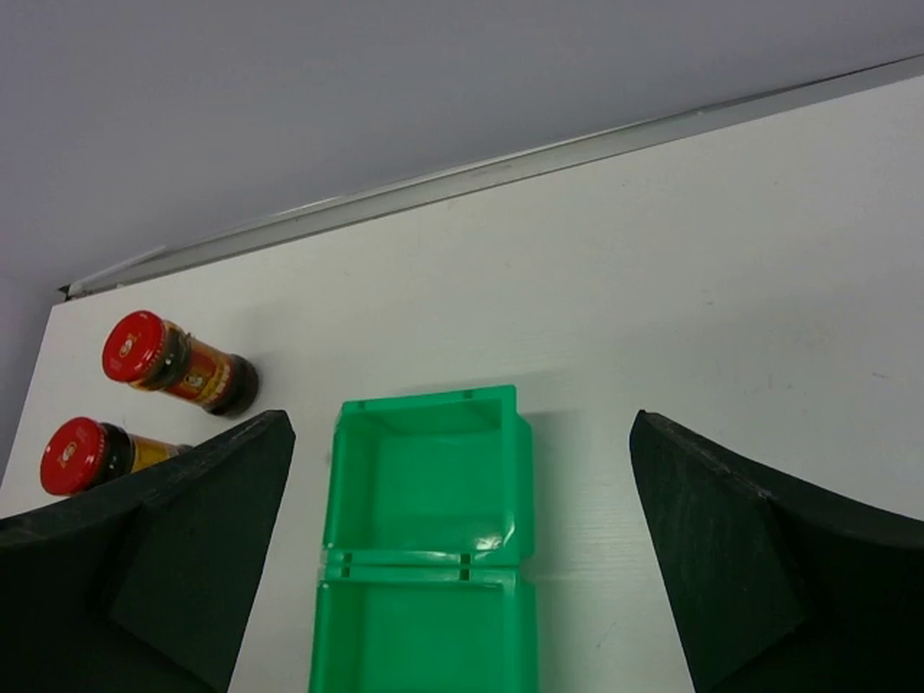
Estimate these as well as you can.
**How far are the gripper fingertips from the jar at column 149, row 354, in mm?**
416

